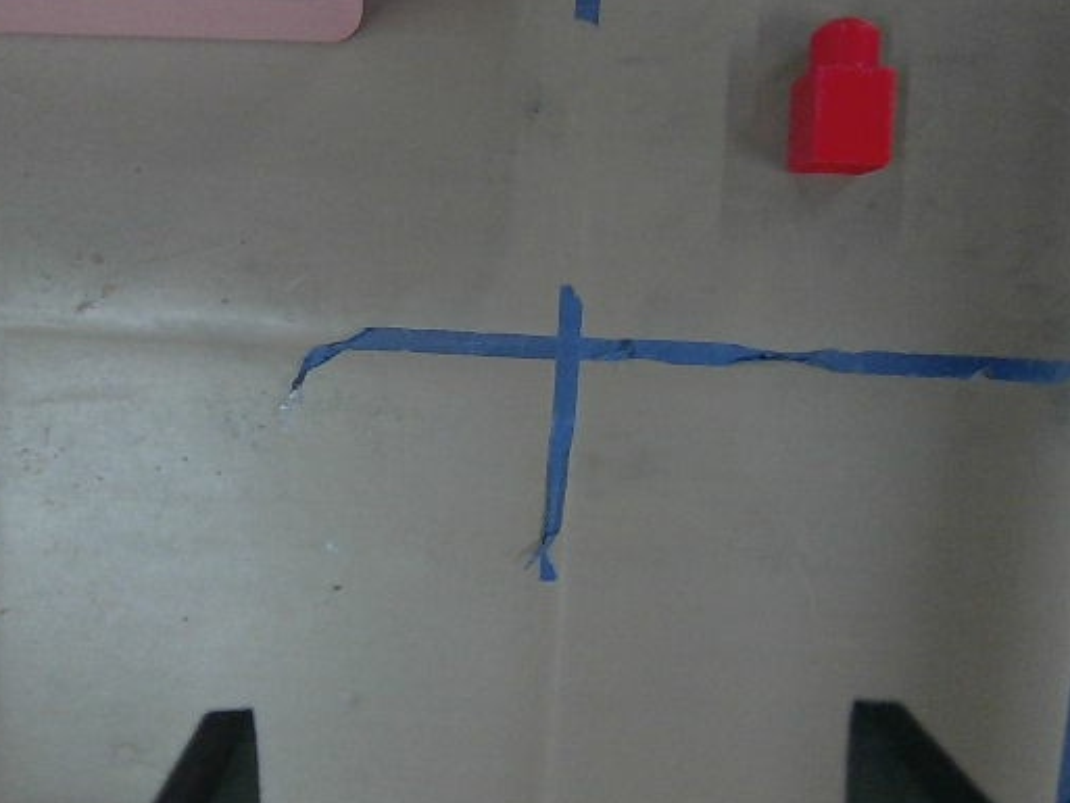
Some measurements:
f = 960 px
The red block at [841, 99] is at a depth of 37.2 centimetres.
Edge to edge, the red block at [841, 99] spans 4.1 centimetres.
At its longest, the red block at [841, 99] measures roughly 6.2 centimetres.
